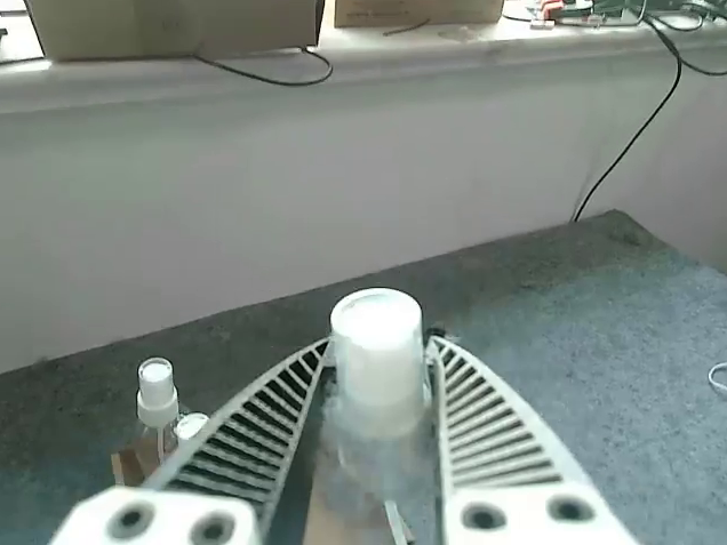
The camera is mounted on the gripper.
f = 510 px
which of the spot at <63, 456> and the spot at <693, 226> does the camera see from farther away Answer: the spot at <693, 226>
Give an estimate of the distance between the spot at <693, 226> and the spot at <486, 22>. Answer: roughly 61.1 centimeters
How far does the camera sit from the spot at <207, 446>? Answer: roughly 9.5 centimeters
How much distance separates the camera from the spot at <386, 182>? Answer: roughly 55.1 centimeters
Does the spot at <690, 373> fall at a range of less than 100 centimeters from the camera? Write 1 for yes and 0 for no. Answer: 1
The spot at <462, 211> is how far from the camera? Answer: roughly 63.0 centimeters
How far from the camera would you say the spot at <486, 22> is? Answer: roughly 53.6 centimeters
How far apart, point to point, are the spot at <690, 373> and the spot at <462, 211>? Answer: roughly 29.0 centimeters
